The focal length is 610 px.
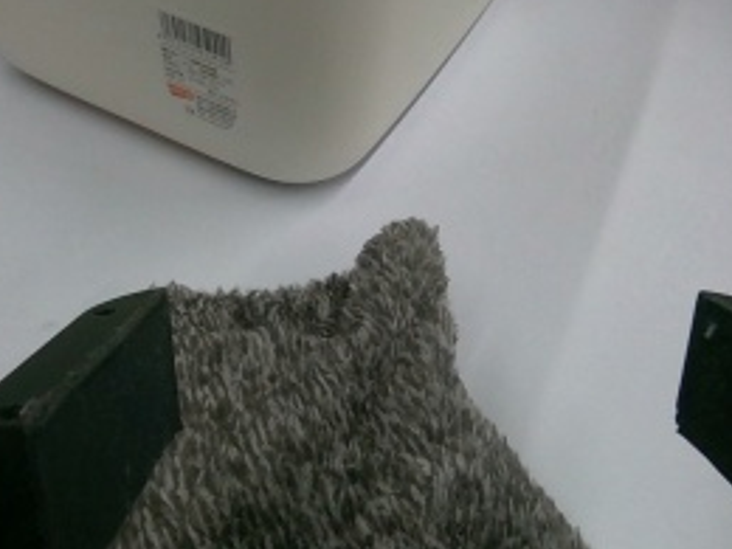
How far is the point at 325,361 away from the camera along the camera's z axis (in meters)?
0.137

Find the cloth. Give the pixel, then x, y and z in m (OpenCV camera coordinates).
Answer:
[339,477], at (-0.005, 0.040, 0.119)

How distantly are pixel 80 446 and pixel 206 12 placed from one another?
0.143 m

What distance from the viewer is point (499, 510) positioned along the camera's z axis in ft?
0.422

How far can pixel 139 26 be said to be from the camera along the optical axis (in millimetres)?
193

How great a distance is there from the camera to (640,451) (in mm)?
179

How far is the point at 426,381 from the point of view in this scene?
5.32 inches

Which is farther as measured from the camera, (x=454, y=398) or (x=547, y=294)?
(x=547, y=294)

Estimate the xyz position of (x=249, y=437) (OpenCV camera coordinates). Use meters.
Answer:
(-0.023, 0.032, 0.122)

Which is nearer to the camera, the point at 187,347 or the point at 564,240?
the point at 187,347

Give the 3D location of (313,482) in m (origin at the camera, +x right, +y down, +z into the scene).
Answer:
(-0.010, 0.040, 0.117)

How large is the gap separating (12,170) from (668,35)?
13.00 inches

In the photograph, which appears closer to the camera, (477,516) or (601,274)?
(477,516)

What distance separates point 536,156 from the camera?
259 millimetres

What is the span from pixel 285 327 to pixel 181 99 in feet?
0.305

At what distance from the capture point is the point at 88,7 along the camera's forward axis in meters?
0.198

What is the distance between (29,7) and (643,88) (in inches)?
10.54

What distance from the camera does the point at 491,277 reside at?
0.215m
